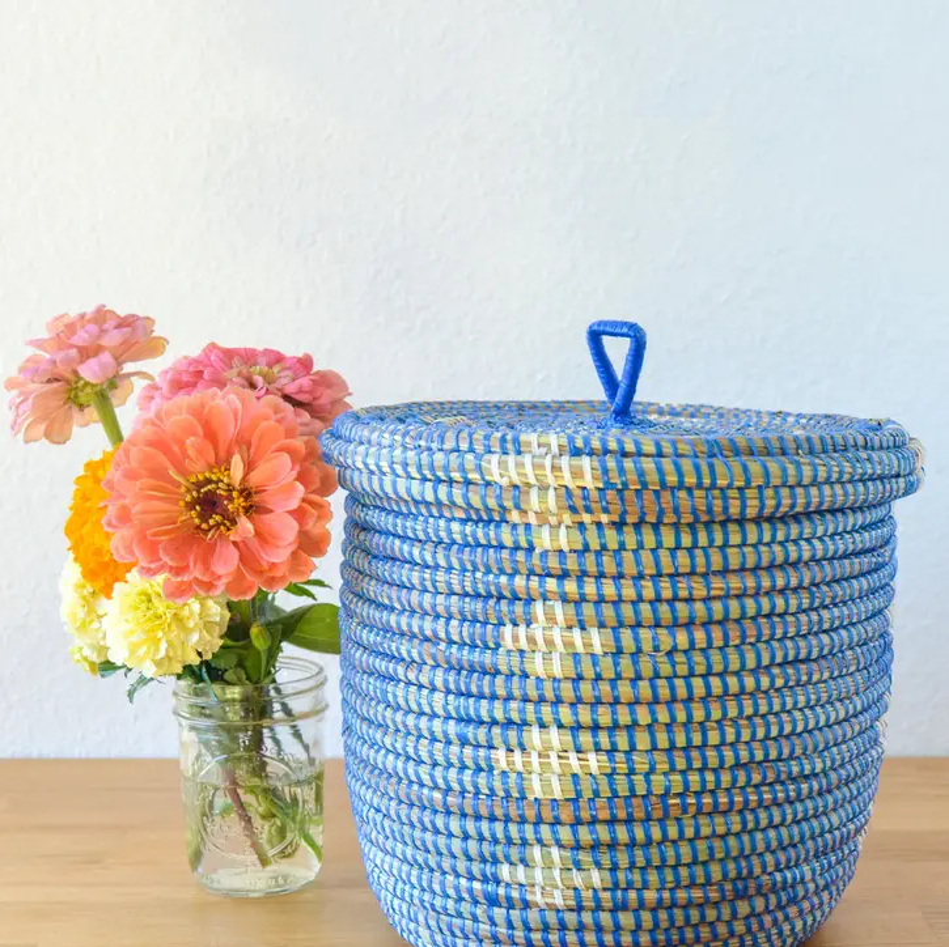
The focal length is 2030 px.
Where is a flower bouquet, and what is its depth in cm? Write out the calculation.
Position in the image: (206, 568)
Opposite edges: (138, 317), (284, 887)
Apparent size = √((284 - 138)² + (887 - 317)²) = 588 px
Physical size ≈ 29.3 cm
Depth = focal length × physical size / apparent size = 2030 × 29.3 / 588 = 101.2 cm
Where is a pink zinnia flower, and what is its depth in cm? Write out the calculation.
Position in the image: (219, 495)
Opposite edges: (106, 489), (326, 500)
Apparent size = √((326 - 106)² + (500 - 489)²) = 220 px
Physical size ≈ 10.2 cm
Depth = focal length × physical size / apparent size = 2030 × 10.2 / 220 = 94.1 cm
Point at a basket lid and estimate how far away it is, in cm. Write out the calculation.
Position in the image: (615, 420)
Opposite edges: (337, 420), (906, 432)
Apparent size = √((906 - 337)² + (432 - 420)²) = 569 px
Physical size ≈ 26.4 cm
Depth = focal length × physical size / apparent size = 2030 × 26.4 / 569 = 94.2 cm
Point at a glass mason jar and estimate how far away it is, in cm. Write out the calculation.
Position in the image: (253, 780)
Opposite edges: (250, 895), (284, 657)
Apparent size = √((284 - 250)² + (895 - 657)²) = 240 px
Physical size ≈ 12.4 cm
Depth = focal length × physical size / apparent size = 2030 × 12.4 / 240 = 104.9 cm
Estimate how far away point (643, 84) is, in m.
1.229
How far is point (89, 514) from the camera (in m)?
0.995
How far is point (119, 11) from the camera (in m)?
1.231
